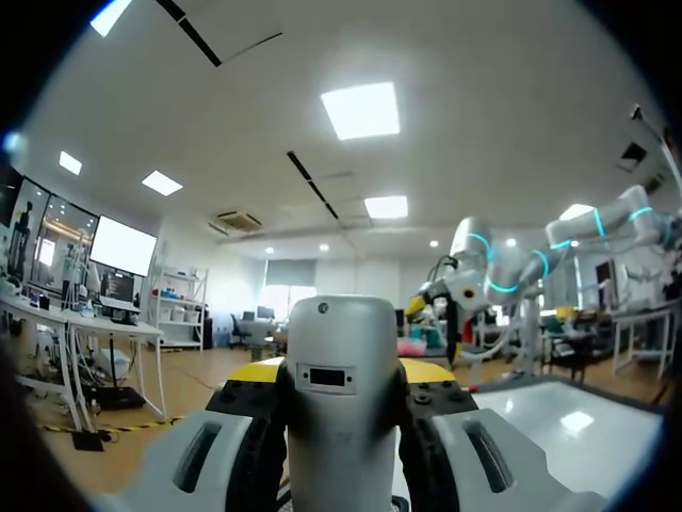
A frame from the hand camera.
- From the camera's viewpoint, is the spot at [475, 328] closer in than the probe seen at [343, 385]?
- nope
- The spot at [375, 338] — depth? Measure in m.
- 0.084m
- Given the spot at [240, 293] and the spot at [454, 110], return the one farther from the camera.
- the spot at [240, 293]
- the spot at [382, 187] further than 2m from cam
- yep
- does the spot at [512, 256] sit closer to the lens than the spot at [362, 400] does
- nope
